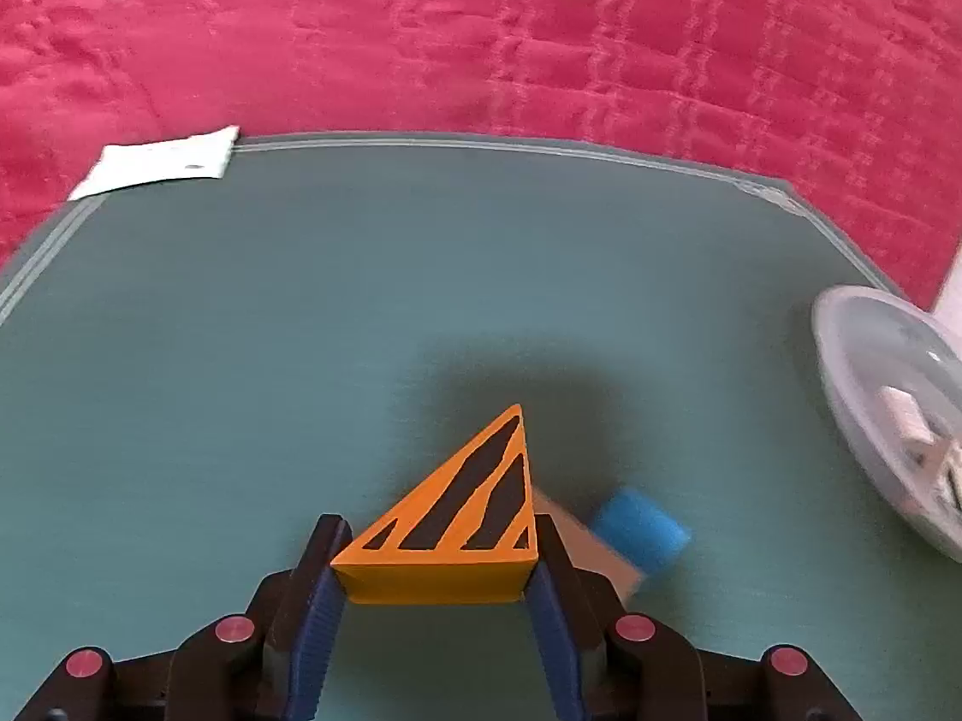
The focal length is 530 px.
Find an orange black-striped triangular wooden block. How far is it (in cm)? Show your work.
Location: (457, 527)
Edges: (419, 485), (517, 600)
Apparent size = sqrt((517 - 419)**2 + (600 - 485)**2) = 151 px
Actual size ~ 3.2 cm
Depth = focal length * actual size / apparent size = 530 * 3.2 / 151 = 11.2 cm
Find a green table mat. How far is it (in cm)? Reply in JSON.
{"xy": [178, 388], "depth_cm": 21.7}
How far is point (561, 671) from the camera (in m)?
0.07
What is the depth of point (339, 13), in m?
0.39
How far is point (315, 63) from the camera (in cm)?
42.4
